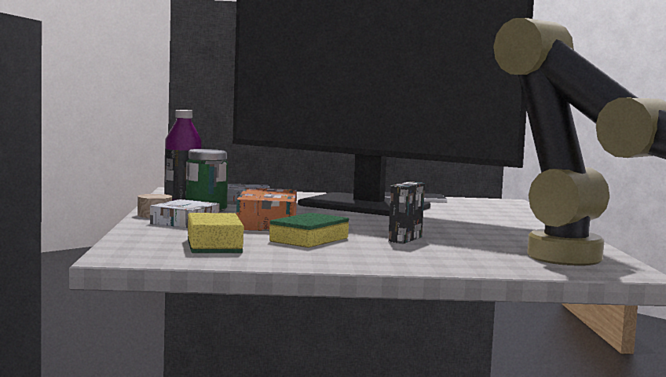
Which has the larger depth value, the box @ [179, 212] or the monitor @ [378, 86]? The monitor
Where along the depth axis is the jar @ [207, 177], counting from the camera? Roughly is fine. 1.6m
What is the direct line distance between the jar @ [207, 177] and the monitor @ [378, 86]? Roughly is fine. 0.4m
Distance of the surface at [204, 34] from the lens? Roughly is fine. 2.1m
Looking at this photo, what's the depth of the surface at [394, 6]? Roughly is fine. 1.7m
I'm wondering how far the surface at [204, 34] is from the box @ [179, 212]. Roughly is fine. 0.8m
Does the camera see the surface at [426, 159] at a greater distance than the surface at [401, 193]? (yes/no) Yes
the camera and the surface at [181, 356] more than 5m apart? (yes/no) No
